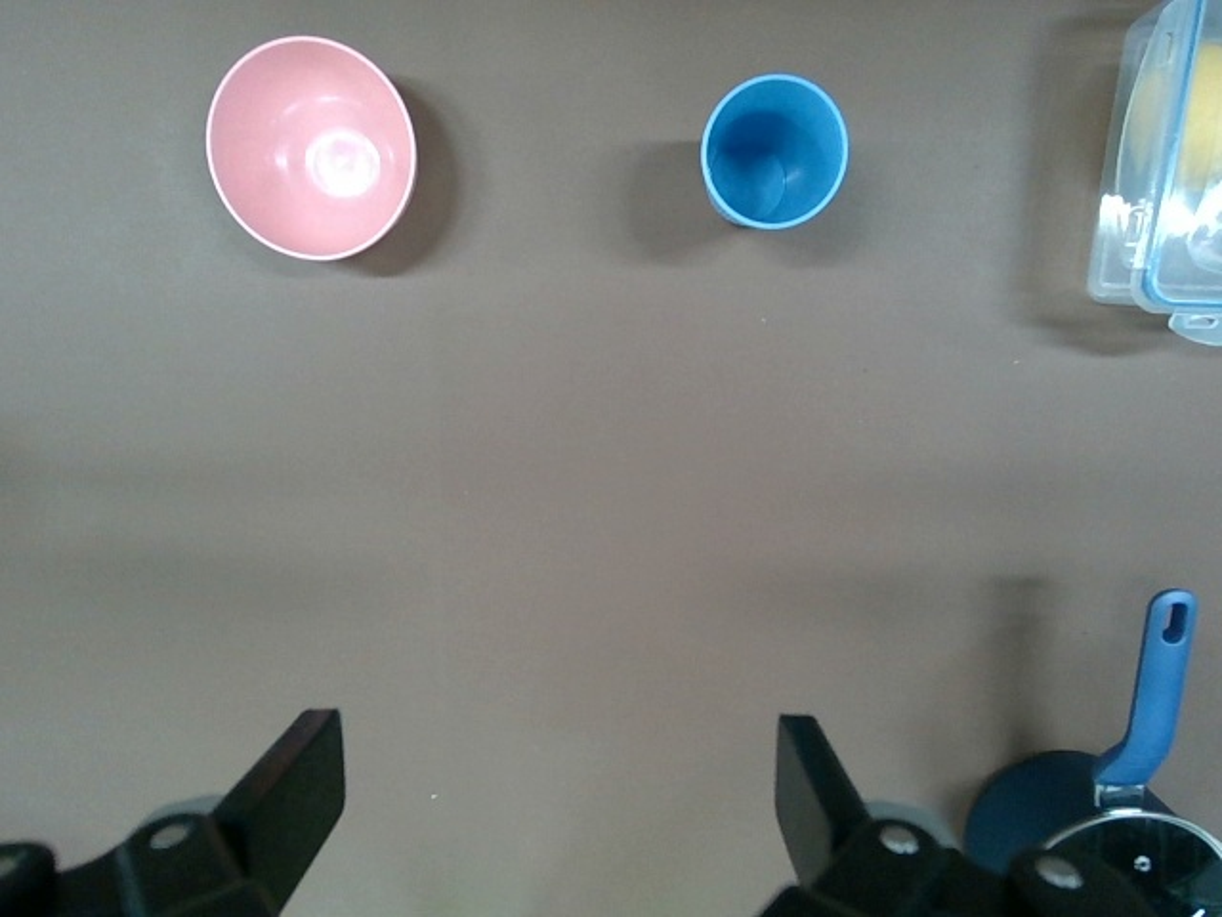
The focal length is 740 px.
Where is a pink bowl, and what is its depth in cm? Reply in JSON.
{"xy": [312, 138], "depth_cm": 50.9}
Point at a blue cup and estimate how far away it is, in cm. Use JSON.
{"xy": [774, 151], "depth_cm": 50.4}
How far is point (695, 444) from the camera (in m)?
0.558
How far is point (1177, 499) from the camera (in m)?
0.559
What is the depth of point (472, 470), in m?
0.565
